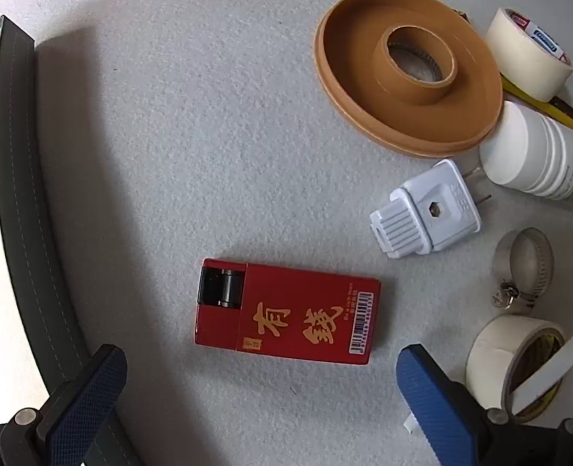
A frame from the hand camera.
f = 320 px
Q: the depth at the spot at pixel (405,274)?
A: The depth is 12.8 centimetres.
Q: In three-dimensional space, how far apart are the spot at pixel (83,111) and the spot at pixel (405,274)?
A: Around 16.9 centimetres.
Q: Please verify whether the lens is less than 20 centimetres from the spot at pixel (496,209). Yes or no?
A: Yes.
Q: Would you say the spot at pixel (235,237) lies more than 20 centimetres from where the camera is? Yes or no?
A: No.
